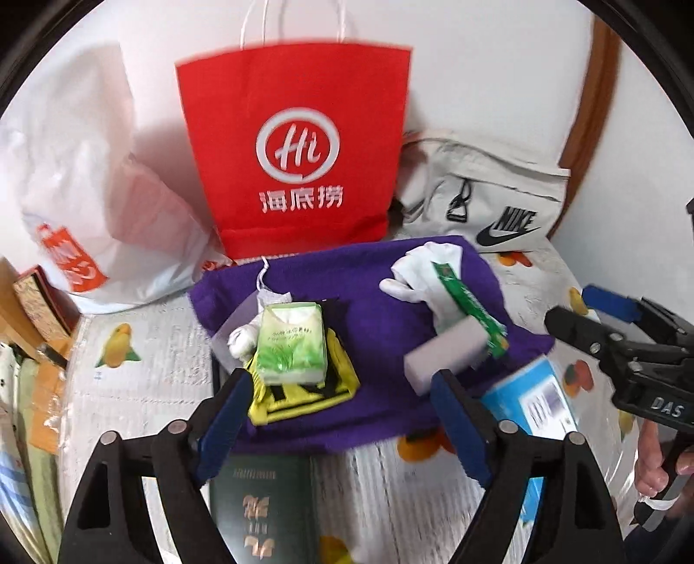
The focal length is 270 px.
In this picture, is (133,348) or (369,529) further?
(133,348)

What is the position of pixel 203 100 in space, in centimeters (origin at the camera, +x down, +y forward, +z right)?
(-19.0, 17.2, -13.1)

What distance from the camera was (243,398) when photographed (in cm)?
9.8

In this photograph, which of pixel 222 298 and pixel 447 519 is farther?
pixel 222 298

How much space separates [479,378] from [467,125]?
0.403 m

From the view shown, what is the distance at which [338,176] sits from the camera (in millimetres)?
272

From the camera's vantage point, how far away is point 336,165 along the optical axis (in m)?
0.260

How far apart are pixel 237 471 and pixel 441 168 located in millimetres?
388

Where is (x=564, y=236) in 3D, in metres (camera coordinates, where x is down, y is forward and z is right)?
(-0.168, 0.495, 0.573)

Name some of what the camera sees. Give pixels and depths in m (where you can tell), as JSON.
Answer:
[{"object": "green sachet", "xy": [470, 308], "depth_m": 0.254}, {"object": "white glove", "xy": [423, 269], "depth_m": 0.287}, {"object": "green tissue pack", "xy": [291, 347], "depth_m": 0.216}, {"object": "white plastic bag", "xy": [86, 182]}, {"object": "purple towel", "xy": [381, 312], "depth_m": 0.306}, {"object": "white Nike bag", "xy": [490, 204], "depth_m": 0.316}]

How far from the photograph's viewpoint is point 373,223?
13.17 inches

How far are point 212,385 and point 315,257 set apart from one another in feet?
0.597

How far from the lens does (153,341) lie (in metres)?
0.265

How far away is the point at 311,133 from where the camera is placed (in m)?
0.226

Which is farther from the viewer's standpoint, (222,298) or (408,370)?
(222,298)

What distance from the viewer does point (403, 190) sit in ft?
1.110

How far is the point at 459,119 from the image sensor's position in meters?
0.340

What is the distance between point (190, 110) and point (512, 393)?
404 millimetres
